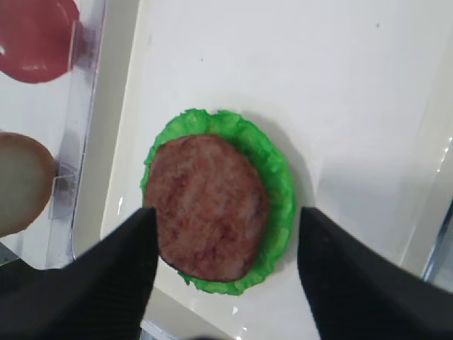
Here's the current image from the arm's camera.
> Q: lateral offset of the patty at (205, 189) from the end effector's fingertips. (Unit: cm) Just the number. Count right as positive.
-1.2
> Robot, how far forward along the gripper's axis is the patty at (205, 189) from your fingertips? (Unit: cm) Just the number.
7.0
